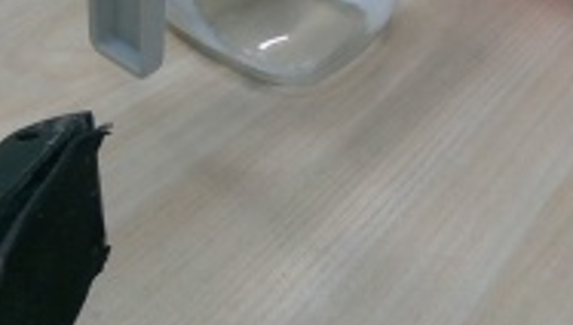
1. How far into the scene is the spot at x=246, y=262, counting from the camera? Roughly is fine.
17 centimetres
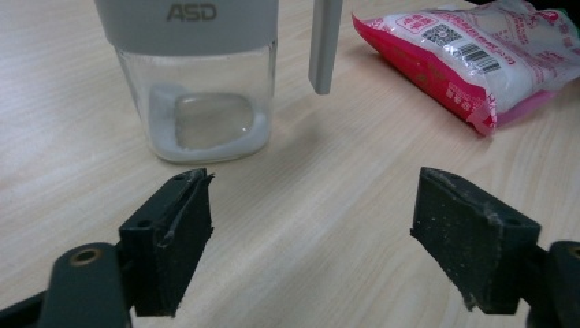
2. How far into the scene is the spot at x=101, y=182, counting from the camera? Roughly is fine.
15 centimetres
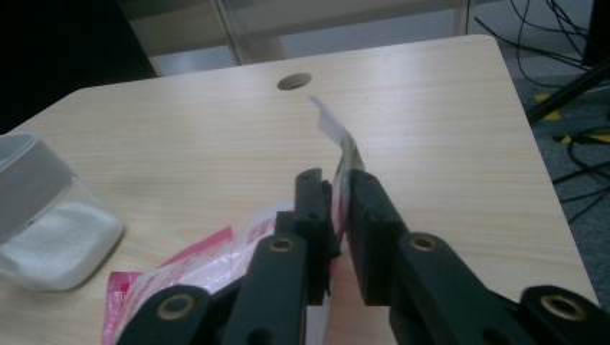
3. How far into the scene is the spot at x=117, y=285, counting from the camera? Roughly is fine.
20 centimetres
